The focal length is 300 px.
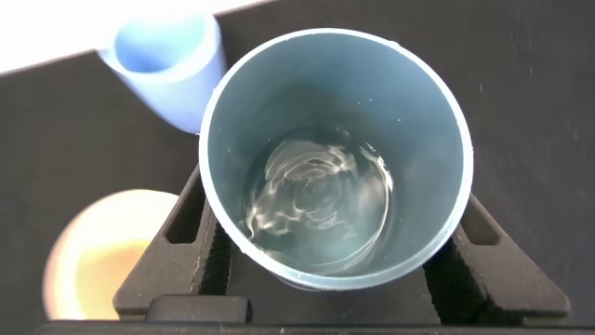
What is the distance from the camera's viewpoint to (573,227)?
0.858ft

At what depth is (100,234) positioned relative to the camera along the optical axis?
162 millimetres

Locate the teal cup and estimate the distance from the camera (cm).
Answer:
(336, 84), 11.4 cm

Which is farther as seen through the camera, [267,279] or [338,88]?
[267,279]

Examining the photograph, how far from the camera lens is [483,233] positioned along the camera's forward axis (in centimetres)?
8.8

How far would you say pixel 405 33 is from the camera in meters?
0.349

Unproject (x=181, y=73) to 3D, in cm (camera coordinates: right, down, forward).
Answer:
(-7.5, -6.4, 20.4)

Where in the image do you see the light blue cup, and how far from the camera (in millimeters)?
(164, 56), 248 millimeters

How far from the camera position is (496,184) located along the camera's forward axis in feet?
0.909

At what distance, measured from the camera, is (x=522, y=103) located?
0.313 m

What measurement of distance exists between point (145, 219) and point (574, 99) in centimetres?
42.3

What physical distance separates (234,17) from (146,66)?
155 millimetres

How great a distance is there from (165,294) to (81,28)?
41.3cm

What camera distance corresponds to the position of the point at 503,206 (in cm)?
26.9

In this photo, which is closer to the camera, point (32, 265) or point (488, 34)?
point (32, 265)

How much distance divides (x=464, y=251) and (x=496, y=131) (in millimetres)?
277

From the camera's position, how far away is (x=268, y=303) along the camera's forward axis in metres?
0.243

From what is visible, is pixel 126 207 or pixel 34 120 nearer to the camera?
pixel 126 207

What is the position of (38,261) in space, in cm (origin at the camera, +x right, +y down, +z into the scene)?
(-22.1, 8.4, 26.0)

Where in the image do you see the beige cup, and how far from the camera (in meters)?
(98, 256), 0.159 meters
